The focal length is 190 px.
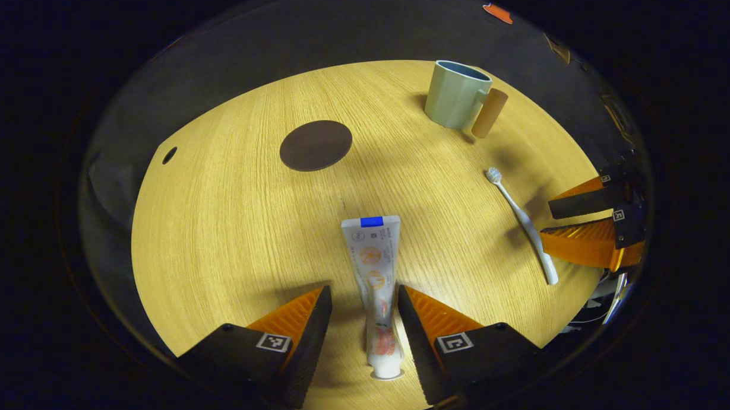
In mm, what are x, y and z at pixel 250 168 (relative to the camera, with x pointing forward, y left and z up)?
(220, 154, 57)

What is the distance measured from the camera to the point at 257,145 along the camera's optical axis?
9.47 inches

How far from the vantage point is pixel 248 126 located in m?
0.265

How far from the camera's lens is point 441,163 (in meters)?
0.210

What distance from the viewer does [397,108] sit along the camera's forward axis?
25.9cm

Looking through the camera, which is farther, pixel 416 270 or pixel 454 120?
pixel 454 120

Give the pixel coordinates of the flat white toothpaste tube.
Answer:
(374, 270)

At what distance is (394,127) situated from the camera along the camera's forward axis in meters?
0.238

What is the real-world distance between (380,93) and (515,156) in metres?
0.256

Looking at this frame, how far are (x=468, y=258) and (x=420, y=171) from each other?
120mm

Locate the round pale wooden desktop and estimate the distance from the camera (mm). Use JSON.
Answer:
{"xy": [223, 228], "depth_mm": 185}

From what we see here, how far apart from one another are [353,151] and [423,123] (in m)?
0.118

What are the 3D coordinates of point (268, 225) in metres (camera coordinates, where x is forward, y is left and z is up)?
(0.185, 0.104, -0.024)

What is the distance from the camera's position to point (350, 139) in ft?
0.745

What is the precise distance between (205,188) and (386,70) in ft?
1.486

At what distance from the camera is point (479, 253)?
0.534ft

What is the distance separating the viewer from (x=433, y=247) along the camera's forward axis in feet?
0.554

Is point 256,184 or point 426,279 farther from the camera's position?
point 256,184
